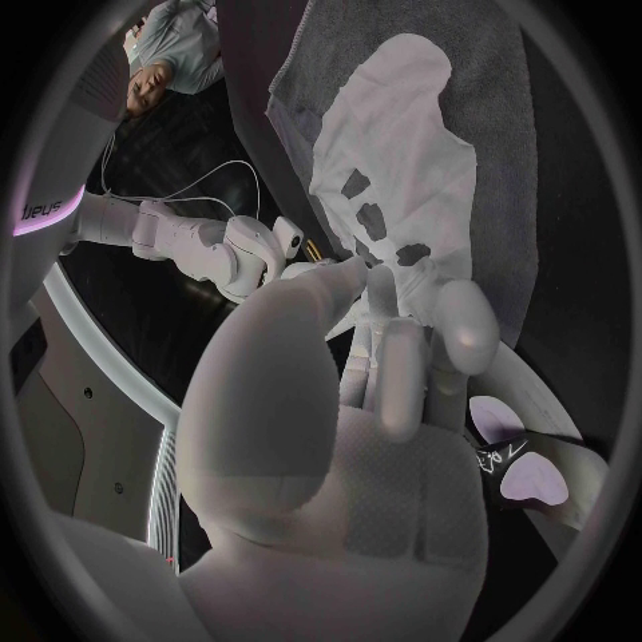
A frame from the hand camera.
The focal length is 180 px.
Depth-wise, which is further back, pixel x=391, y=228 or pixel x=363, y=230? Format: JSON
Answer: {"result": "pixel x=363, y=230"}
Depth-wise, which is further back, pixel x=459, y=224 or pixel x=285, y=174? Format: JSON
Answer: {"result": "pixel x=285, y=174"}
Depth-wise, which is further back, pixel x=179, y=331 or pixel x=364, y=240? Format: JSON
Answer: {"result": "pixel x=179, y=331"}
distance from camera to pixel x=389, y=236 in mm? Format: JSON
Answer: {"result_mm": 160}
